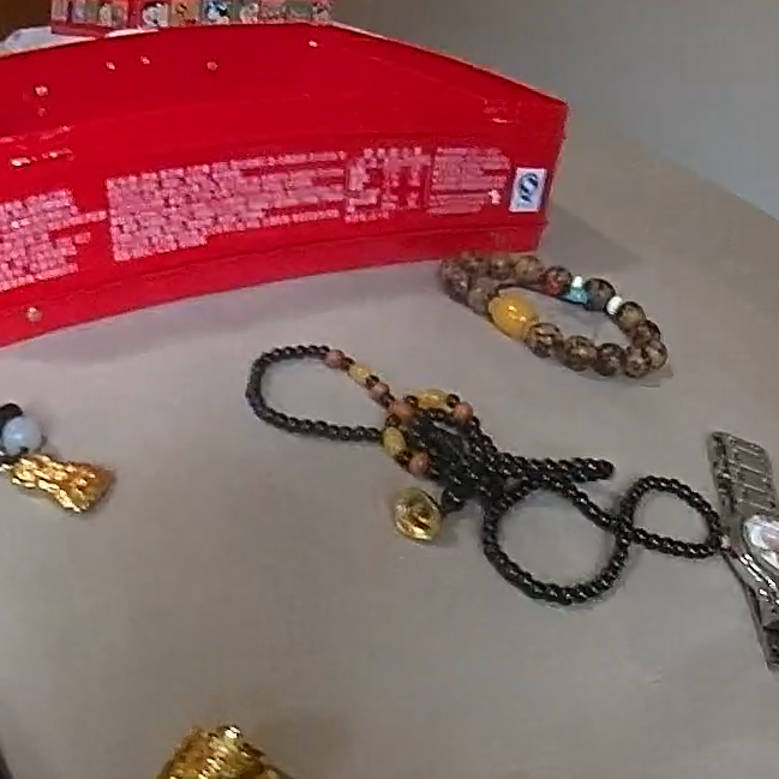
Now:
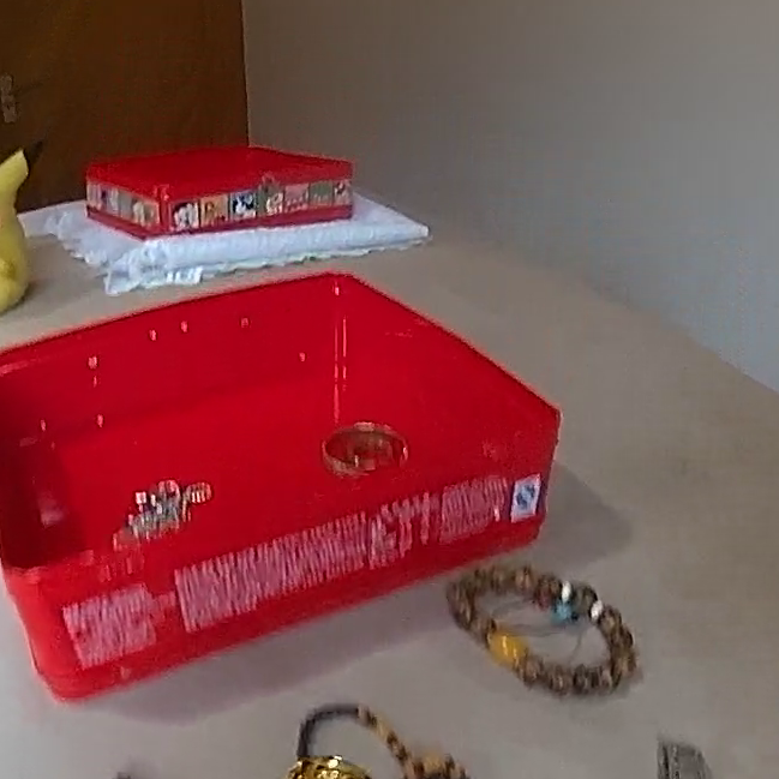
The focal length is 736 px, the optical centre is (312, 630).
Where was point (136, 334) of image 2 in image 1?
[91, 62]
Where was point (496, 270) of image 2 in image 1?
hidden
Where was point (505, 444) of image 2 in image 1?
[509, 114]
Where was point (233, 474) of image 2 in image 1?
hidden
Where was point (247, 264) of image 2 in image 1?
hidden
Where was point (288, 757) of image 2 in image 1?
[235, 394]
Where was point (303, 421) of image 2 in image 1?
hidden
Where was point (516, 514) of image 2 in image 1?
[517, 205]
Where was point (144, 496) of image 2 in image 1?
hidden
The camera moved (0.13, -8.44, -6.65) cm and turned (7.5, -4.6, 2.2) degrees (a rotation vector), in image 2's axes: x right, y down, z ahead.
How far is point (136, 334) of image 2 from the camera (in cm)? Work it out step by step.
Same point in image 1: (91, 62)
Lens distortion: too large to triangulate
Depth by eye ≈ 41.5 cm
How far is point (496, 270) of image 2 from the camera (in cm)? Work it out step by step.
Same point in image 1: hidden, so can't triangulate
Depth by eye ≈ 65.1 cm
